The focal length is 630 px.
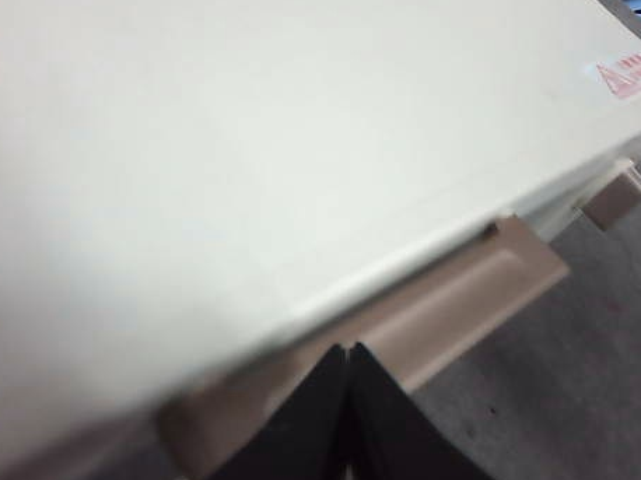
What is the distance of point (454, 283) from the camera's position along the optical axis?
7.36 inches

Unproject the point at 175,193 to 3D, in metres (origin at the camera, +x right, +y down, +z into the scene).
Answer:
(-0.035, -0.011, 0.154)

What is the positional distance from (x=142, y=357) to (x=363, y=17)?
0.15 meters

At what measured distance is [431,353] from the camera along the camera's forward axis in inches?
6.69

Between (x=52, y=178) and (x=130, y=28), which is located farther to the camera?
(x=130, y=28)

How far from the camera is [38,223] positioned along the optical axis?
0.14 meters

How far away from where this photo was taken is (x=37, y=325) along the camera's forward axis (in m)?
0.13

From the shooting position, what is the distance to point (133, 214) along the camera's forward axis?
147 mm

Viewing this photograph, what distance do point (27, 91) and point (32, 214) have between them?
0.04 meters

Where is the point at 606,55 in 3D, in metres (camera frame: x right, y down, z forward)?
(0.126, -0.082, 0.273)

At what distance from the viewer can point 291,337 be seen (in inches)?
5.99

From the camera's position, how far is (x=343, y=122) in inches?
7.42

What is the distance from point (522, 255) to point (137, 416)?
0.418 ft

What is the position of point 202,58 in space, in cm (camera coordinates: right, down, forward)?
(-3.4, -5.3, 18.3)

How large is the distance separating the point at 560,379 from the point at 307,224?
334mm

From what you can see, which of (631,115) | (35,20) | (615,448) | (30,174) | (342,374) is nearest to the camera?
(342,374)

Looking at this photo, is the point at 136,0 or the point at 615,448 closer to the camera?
the point at 136,0

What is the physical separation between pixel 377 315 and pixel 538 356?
0.31m

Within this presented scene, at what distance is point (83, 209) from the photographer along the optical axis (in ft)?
0.47

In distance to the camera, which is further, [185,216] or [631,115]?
[631,115]

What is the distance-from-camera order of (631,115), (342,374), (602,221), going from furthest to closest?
(602,221), (631,115), (342,374)

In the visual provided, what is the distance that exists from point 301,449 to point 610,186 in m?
0.26

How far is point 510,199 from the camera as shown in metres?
0.20
